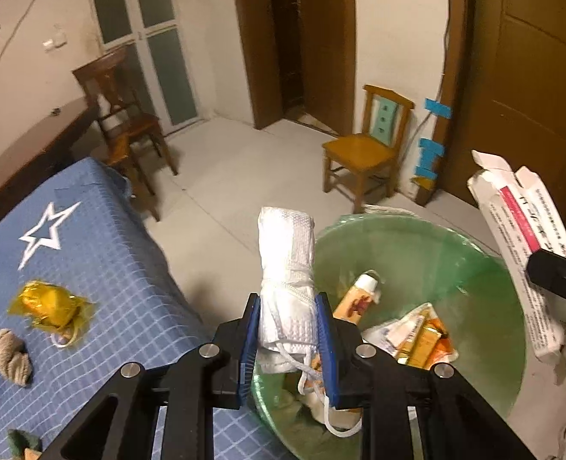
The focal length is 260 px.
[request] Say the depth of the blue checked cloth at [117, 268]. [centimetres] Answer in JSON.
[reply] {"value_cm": 22.6}
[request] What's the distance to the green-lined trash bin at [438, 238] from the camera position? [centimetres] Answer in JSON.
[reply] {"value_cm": 23.0}
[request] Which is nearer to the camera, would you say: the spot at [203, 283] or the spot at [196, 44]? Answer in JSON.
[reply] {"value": "spot at [203, 283]"}
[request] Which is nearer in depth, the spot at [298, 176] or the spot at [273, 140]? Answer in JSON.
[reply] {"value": "spot at [298, 176]"}
